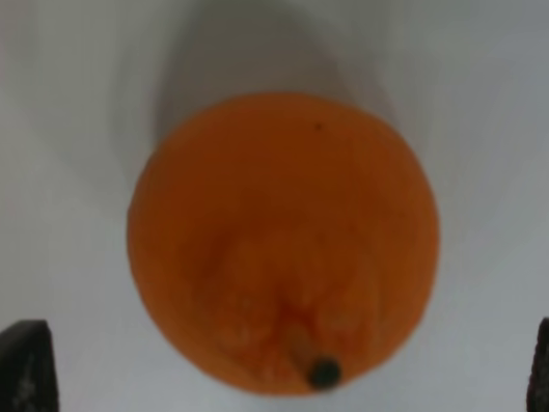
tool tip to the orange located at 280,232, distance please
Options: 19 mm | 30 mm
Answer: 30 mm
